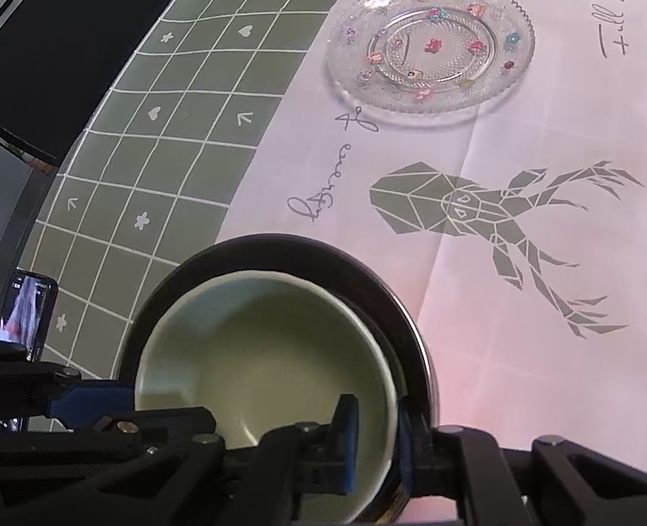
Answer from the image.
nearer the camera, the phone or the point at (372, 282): The point at (372, 282).
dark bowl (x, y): (385, 313)
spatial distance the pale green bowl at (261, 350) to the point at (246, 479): 93 millimeters.
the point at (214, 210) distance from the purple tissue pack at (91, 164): Not in this picture.
